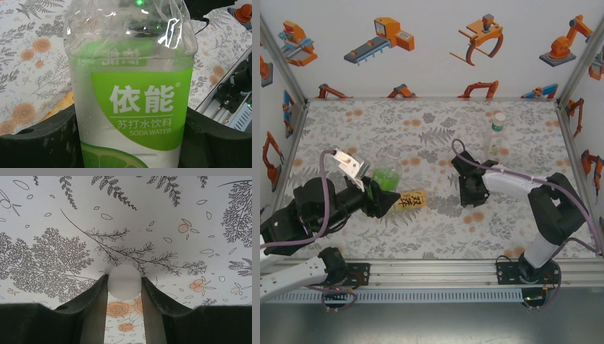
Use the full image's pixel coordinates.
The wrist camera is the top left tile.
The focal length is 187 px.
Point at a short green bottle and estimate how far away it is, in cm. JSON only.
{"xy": [131, 77], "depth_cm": 7.0}
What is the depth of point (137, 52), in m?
0.069
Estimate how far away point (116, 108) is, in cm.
7.4
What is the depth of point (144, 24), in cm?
7.1
